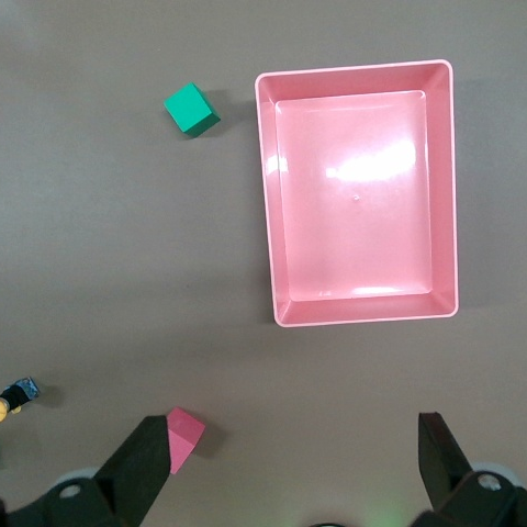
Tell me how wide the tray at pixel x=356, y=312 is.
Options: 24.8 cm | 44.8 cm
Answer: 24.8 cm
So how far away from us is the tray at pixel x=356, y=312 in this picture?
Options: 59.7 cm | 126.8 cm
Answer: 59.7 cm
